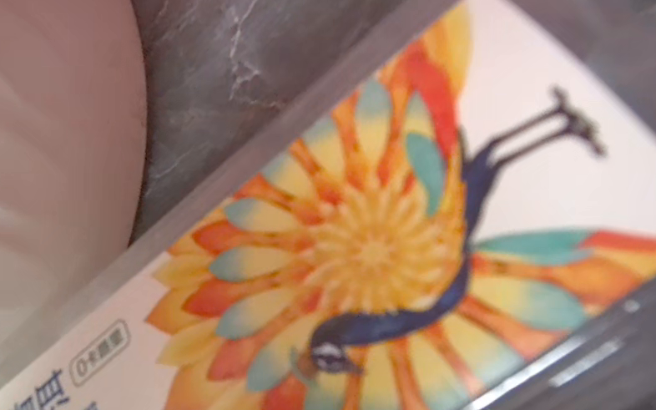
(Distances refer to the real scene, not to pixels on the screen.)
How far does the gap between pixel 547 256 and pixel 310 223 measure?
27mm

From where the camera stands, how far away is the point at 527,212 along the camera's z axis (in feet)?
0.244

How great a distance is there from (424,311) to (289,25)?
0.107 meters

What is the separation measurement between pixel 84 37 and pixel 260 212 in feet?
0.248

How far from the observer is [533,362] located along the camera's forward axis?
0.237ft

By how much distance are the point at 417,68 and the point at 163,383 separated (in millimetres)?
52

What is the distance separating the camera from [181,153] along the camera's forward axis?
0.516 feet

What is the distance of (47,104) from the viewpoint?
0.108 meters

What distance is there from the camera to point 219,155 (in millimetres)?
155

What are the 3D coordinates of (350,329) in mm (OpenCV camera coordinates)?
(2, 15, 74)

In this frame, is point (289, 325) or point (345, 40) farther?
point (345, 40)

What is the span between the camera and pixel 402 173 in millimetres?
78

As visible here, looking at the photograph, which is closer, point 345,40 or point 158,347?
point 158,347

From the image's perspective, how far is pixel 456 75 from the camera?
0.079 meters

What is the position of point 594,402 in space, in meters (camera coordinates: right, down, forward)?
(0.051, 0.038, 0.129)

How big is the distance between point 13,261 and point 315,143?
0.067 m

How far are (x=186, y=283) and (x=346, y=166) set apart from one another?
0.087 feet

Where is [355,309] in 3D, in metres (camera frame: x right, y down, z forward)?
(0.003, 0.013, 0.075)

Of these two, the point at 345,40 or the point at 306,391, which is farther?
the point at 345,40

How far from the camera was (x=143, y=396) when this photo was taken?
0.076m

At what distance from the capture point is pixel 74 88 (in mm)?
119
